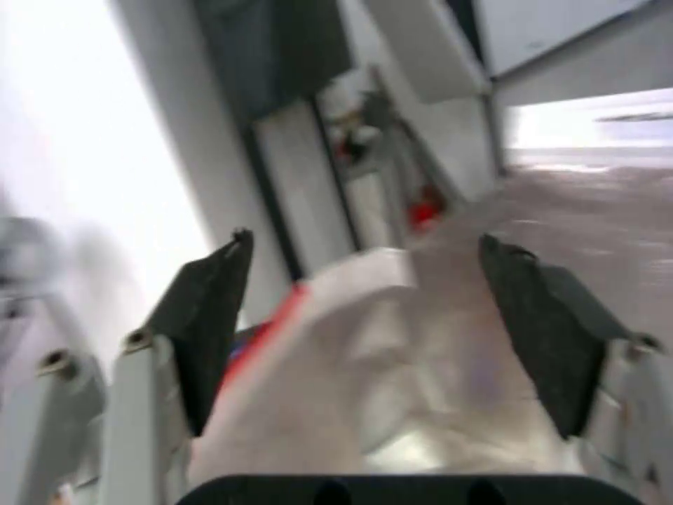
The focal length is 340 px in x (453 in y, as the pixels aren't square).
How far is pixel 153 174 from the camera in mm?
758

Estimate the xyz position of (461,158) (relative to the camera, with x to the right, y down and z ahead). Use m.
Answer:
(0.975, -0.553, 2.701)

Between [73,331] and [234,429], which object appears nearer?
[234,429]

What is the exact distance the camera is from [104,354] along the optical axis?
1032mm

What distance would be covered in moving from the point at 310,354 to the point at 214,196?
1.824 feet

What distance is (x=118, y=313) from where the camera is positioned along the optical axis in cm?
96.3

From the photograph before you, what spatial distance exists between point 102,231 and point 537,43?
2580 millimetres

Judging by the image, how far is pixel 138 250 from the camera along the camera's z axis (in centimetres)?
85.4

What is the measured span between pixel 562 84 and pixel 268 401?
2979 mm

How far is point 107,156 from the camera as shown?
77.5 cm

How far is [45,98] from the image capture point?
758mm

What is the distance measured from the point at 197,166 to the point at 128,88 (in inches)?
6.87

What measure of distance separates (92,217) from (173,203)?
27.6 cm

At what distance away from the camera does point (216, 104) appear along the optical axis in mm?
793

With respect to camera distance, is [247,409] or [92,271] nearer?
[247,409]

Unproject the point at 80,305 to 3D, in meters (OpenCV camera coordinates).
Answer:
(-0.762, 0.119, 1.002)

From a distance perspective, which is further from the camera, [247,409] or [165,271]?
[165,271]

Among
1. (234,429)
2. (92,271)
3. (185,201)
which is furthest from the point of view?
(92,271)

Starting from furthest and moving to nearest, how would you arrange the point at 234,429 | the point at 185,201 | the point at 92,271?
the point at 92,271 → the point at 185,201 → the point at 234,429

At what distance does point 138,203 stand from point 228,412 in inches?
27.98

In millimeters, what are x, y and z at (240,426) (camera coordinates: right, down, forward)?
(-68, 91, 236)

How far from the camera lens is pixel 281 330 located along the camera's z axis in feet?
0.883

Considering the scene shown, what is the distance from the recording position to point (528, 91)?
253.8cm
